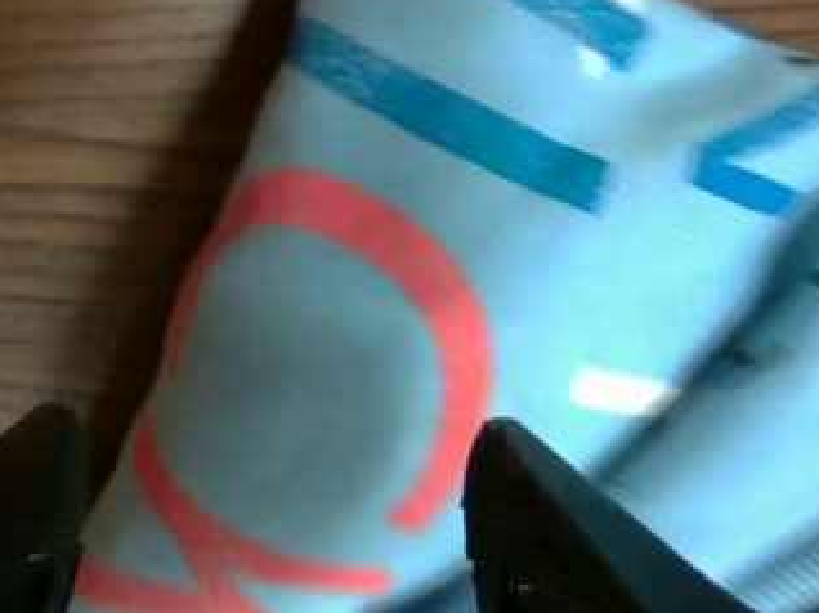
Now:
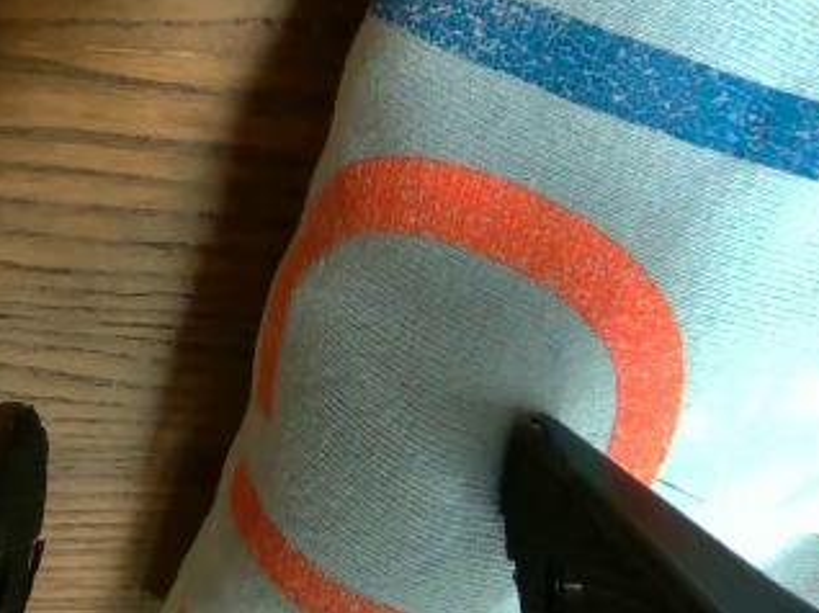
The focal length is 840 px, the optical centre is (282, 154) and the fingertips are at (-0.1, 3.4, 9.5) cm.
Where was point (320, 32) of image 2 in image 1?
[234, 98]
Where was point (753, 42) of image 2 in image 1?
[551, 109]
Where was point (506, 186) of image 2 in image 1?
[368, 197]
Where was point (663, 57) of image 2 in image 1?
[486, 113]
